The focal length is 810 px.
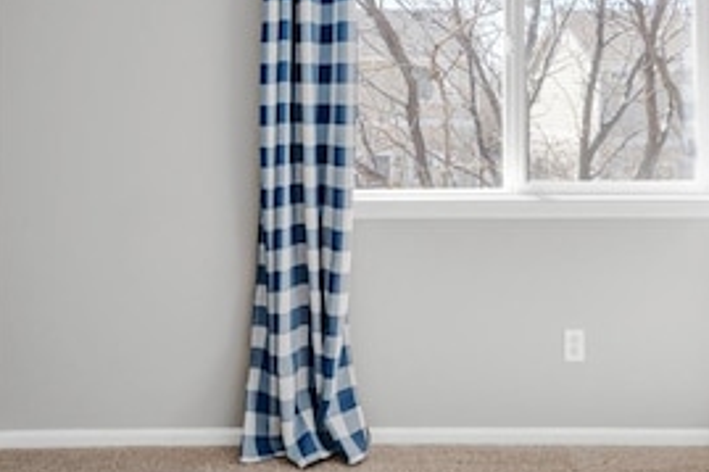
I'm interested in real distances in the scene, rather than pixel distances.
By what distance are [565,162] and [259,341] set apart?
1.34 metres

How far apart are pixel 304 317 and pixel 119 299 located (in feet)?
2.23

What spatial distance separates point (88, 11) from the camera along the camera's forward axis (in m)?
2.79

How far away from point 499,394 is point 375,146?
1017 millimetres

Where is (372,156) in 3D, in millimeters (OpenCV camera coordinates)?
(60, -307, 3074)

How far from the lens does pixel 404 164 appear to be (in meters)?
3.09

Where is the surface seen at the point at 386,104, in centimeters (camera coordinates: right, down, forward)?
(11, -51, 307)

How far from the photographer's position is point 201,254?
9.65ft

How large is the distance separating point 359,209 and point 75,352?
1165 mm

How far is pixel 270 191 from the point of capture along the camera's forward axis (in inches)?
110

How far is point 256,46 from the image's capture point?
287 centimetres

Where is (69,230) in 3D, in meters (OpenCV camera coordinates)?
(-1.05, -0.02, 2.87)

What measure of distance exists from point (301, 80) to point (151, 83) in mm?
555

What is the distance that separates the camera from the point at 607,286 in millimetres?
3118

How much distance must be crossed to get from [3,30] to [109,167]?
2.07 ft

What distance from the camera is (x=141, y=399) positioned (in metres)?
2.97

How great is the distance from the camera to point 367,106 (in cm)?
306

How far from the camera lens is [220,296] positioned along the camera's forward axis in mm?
2966
